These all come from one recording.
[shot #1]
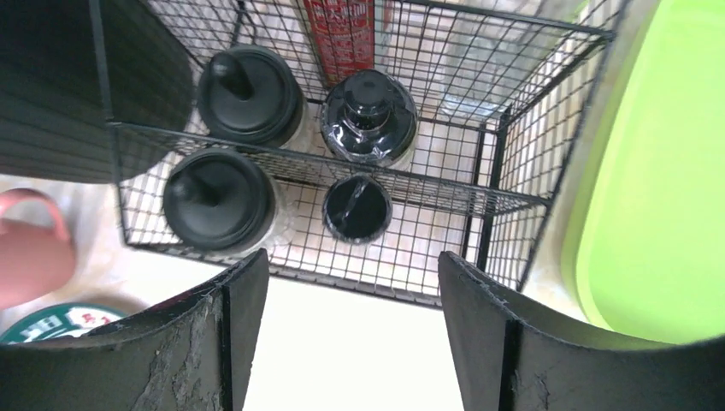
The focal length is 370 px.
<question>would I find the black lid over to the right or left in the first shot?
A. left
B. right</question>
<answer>A</answer>
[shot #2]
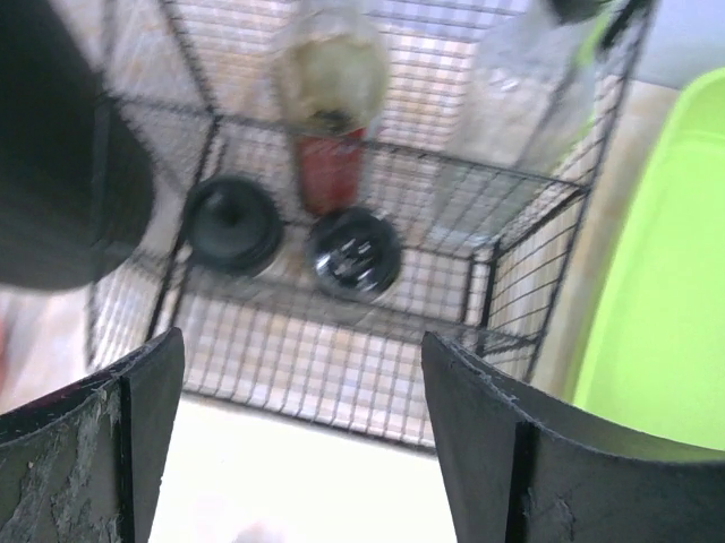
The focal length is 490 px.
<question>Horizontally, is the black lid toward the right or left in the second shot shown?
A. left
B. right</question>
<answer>A</answer>
